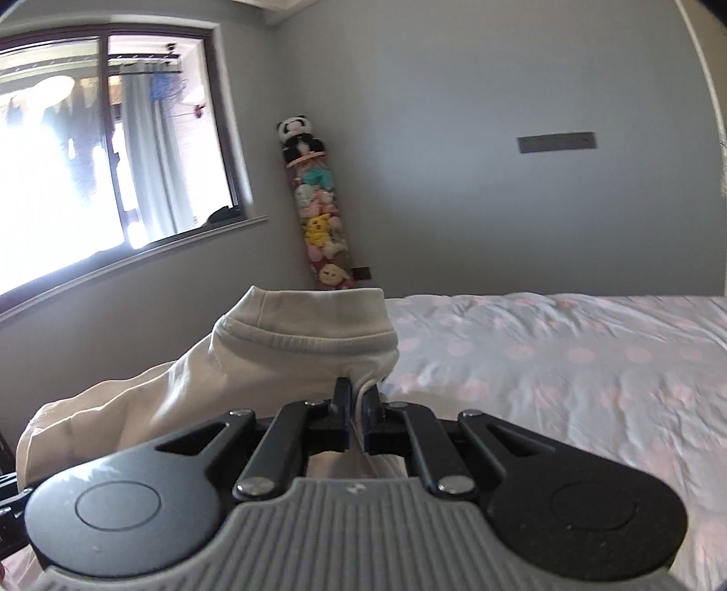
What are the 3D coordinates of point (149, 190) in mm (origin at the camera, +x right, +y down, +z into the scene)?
(-1756, -980, 2371)

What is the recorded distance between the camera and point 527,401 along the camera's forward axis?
58.5cm

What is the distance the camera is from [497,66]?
1.35 m

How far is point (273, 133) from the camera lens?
2006 mm

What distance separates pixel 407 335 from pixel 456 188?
1117mm

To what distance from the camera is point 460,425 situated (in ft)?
0.27

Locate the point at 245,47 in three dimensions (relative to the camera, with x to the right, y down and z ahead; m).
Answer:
(-0.766, -1.770, 1.731)

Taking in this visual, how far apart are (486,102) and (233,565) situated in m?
1.94

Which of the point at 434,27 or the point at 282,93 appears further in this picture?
the point at 282,93

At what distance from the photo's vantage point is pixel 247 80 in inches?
70.65

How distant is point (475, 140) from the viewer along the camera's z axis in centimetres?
158.7

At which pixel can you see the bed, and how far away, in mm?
(568, 373), 625 mm

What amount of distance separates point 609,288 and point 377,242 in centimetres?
142.4

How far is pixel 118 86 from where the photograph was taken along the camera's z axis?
1904mm

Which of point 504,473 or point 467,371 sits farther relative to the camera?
point 467,371

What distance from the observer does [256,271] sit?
1.96m

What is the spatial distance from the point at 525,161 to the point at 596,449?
152.9 centimetres

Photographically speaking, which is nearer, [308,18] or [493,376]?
[493,376]
